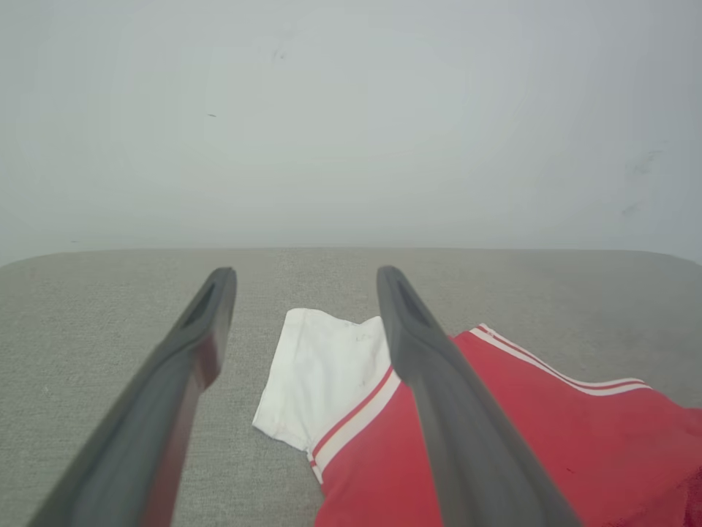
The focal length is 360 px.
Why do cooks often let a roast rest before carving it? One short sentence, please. Resting helps the meat hold on to its juices when it's cut.
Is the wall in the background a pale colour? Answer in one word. Yes
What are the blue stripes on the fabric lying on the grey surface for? The stripes on that fabric aren't blue; they're red and white, and the photo doesn't show any purpose beyond decoration.
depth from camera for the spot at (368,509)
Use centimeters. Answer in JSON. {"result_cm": 20.7}
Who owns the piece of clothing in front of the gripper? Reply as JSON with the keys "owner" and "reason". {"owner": null, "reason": "The photo doesn't show who it belongs to."}
